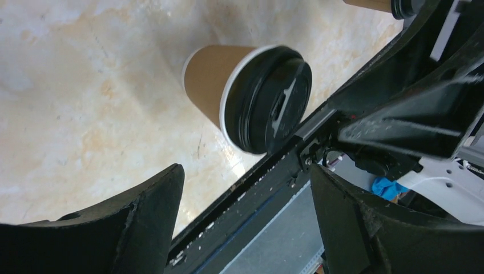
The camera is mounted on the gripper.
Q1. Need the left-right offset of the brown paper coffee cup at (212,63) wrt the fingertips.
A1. Left by 27 mm.

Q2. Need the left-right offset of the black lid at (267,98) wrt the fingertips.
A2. Right by 14 mm.

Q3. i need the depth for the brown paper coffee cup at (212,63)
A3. 198 mm.

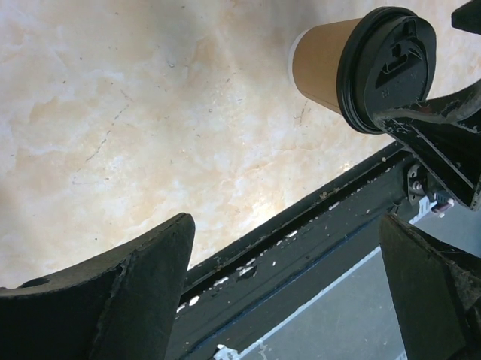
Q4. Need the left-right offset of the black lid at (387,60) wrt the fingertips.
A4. Right by 68 mm.

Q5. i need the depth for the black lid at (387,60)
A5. 217 mm.

